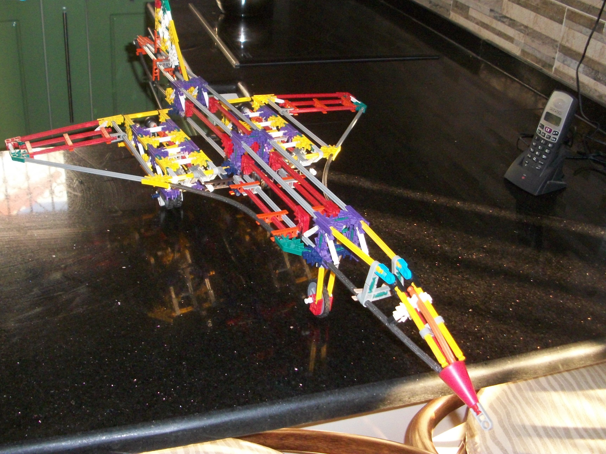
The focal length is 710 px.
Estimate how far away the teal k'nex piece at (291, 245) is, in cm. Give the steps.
Edges: (274, 240), (305, 248)
Real size across the view ≈ 3.3 cm
Size in pixels = √((305 - 274)² + (248 - 240)²) = 32 px
Depth = focal length · real size / size in pixels = 710 · 3.3 / 32 = 73.2 cm
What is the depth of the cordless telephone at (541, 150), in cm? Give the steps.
Edges: (576, 99), (523, 189)
Real size across the view ≈ 16.1 cm
Size in pixels = √((576 - 523)² + (189 - 99)²) = 104 px
Depth = focal length · real size / size in pixels = 710 · 16.1 / 104 = 109.9 cm
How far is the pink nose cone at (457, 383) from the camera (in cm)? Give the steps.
Edges: (439, 372), (476, 409)
Real size across the view ≈ 4.2 cm
Size in pixels = √((476 - 439)² + (409 - 372)²) = 52 px
Depth = focal length · real size / size in pixels = 710 · 4.2 / 52 = 57.3 cm
